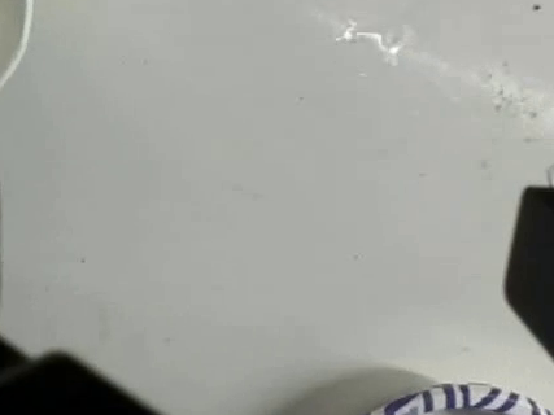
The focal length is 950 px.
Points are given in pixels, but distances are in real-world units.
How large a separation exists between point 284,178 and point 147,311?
9.9 centimetres

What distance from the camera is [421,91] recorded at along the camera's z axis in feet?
1.578

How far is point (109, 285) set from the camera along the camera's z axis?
0.485 meters

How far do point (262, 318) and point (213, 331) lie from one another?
27 mm

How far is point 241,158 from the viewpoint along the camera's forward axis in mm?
473

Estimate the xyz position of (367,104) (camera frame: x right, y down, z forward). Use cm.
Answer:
(4.2, -5.0, 47.7)

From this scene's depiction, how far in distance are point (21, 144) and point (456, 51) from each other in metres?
0.212

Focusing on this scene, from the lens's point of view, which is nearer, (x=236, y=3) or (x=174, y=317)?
(x=236, y=3)

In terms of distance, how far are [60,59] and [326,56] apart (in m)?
0.126

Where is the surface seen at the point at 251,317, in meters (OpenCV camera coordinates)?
(-0.015, 0.057, 0.512)

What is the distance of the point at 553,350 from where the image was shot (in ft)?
0.536

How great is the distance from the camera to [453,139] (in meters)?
0.496

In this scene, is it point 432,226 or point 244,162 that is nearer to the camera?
point 244,162

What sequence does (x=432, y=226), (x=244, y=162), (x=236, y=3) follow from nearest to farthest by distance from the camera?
(x=236, y=3)
(x=244, y=162)
(x=432, y=226)

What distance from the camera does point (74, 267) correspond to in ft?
1.561

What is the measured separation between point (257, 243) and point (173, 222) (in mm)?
45

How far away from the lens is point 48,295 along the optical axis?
0.478 metres

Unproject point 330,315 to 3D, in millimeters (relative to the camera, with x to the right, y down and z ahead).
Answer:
(26, 56, 522)

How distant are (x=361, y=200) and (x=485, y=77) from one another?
0.274 ft

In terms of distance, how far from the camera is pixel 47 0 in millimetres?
416

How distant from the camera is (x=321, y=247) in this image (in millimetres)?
504

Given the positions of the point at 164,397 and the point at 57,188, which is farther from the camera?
the point at 164,397

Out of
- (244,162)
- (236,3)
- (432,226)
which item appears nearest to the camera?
(236,3)
